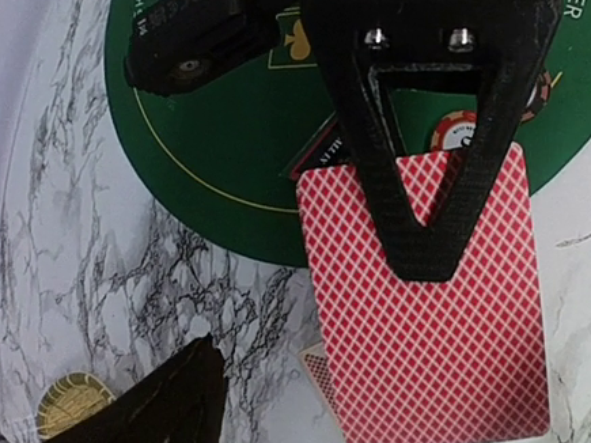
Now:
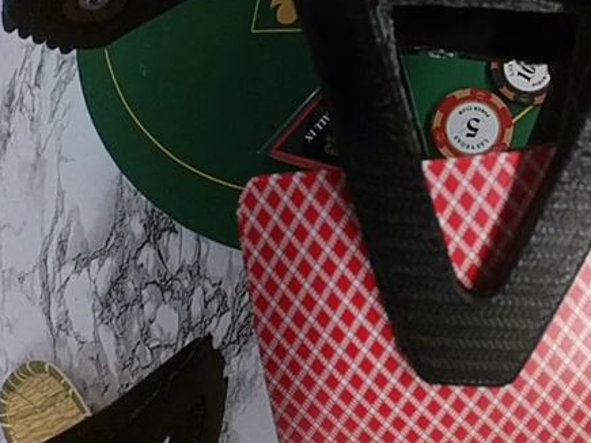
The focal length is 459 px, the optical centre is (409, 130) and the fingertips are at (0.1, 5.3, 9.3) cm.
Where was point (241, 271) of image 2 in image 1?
[267, 280]
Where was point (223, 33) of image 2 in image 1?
[243, 70]
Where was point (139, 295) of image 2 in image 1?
[173, 308]
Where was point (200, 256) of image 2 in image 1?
[230, 269]
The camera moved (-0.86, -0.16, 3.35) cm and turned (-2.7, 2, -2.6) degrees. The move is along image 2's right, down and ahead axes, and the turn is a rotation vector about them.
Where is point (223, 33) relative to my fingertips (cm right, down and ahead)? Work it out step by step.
Same point in image 1: (243, 70)
Lens distortion: too large to triangulate
Depth by eye ≈ 28.2 cm
Right of the camera ≈ -12.3 cm
Down from the camera ≈ -6.4 cm
From the fingertips = (right, down, depth) − fingertips = (-12.3, -6.4, 28.2) − (0.1, 5.3, 9.3) = (-12.4, -11.7, 18.9) cm
Would the fingertips close on that exact spot? no
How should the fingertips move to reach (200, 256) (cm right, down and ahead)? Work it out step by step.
Same point in image 1: (230, 269)
Lens distortion: significant, but it mostly cancels in the depth
Without the rotation = (230, 269) rotated by (2.7, -2, 2.6) degrees = (208, 239)
Parallax in y = 239 − 256 = -17 px
Pixels from centre = 239 − 130 = 109 px
Depth = (focal length × move down − pixels from centre × move ahead) ÷ parallax = (459 × (-0.16) − 109 × 3.35) ÷ (-17) = (-73.44 − 365.15) ÷ (-17) = -438.59 ÷ (-17) = 25.8 cm
Right of the camera ≈ -13.0 cm
Down from the camera ≈ 7.8 cm
From the fingertips = (right, down, depth) − fingertips = (-13.0, 7.8, 25.8) − (0.1, 5.3, 9.3) = (-13.1, 2.5, 16.5) cm
Would the fingertips close on that exact spot? no
